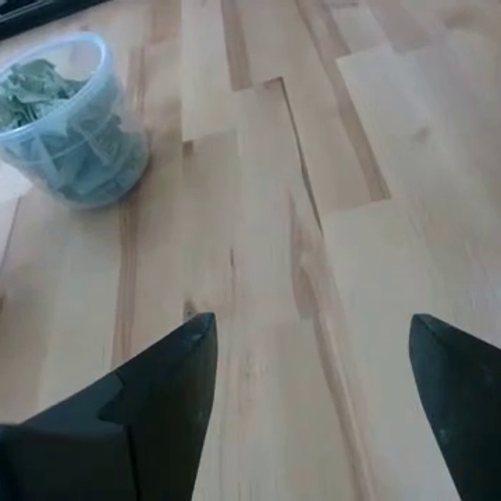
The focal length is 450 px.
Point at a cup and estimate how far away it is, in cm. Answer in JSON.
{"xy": [53, 114], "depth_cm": 25.1}
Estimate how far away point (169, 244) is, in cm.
29.0
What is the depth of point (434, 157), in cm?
27.2
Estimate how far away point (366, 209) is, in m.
0.264
